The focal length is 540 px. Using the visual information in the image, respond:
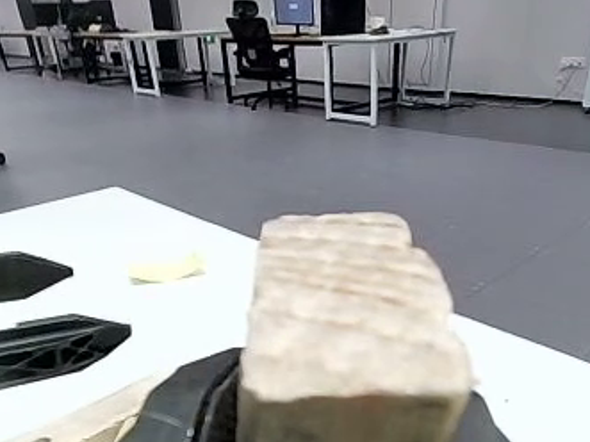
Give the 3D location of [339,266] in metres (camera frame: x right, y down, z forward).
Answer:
(0.007, 0.007, 0.081)

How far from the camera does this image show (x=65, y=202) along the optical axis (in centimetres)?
92.0

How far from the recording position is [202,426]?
0.068 metres

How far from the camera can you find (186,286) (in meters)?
0.598

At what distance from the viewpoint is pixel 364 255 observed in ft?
0.278

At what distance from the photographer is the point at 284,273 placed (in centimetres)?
7.9

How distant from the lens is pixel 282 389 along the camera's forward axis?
0.058 metres

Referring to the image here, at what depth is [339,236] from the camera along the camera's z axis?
92mm

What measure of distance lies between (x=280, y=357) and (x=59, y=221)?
84.1 centimetres

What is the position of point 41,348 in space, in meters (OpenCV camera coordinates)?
(-0.116, 0.059, 0.248)

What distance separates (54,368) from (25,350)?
1.5 cm

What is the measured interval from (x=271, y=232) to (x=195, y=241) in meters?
0.642

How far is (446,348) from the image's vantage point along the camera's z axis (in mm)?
63

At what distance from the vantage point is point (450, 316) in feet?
0.228

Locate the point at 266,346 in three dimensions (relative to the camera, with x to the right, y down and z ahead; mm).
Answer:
(-4, 15, 64)
